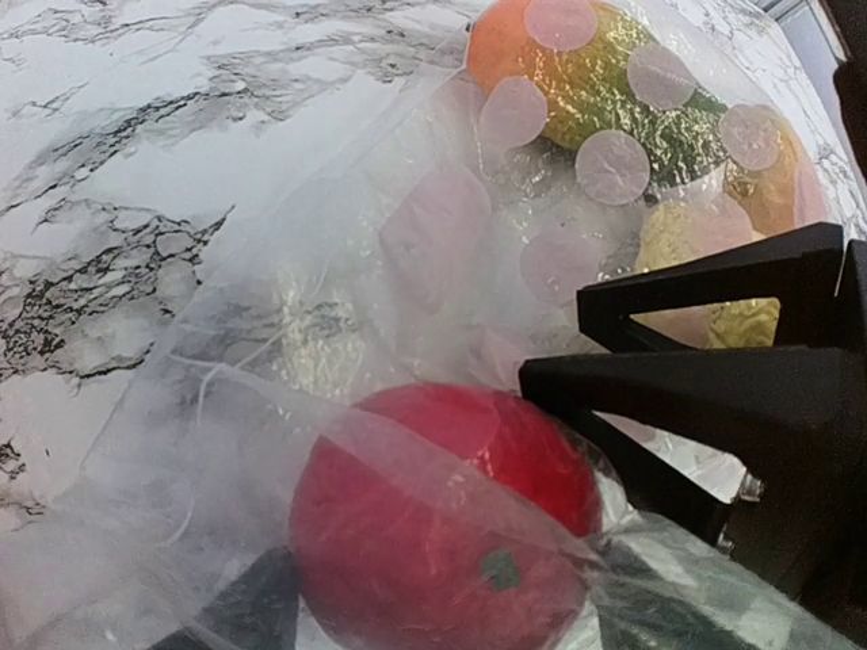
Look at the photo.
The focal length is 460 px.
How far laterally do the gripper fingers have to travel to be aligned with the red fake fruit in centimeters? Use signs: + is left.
0.9
